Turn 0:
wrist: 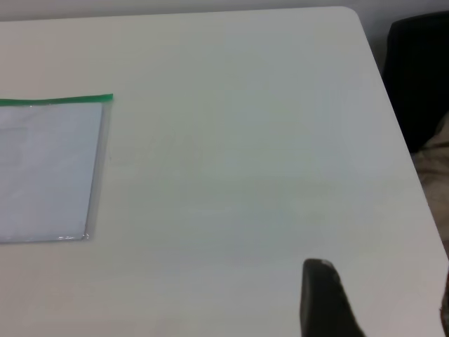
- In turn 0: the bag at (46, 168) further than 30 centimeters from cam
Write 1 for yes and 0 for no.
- 1
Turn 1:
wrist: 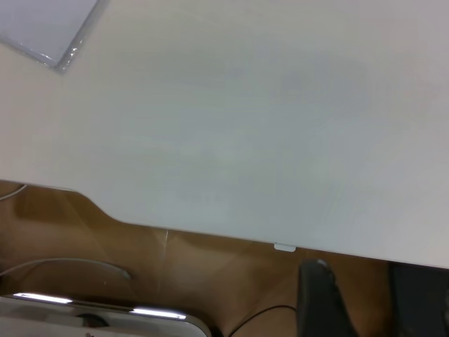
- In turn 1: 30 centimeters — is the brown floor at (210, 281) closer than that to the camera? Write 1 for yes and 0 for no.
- 0
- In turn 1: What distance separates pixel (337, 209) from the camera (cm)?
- The camera is separated from pixel (337, 209) by 42.3 centimeters.
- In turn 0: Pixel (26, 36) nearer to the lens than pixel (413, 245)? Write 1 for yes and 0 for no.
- 0
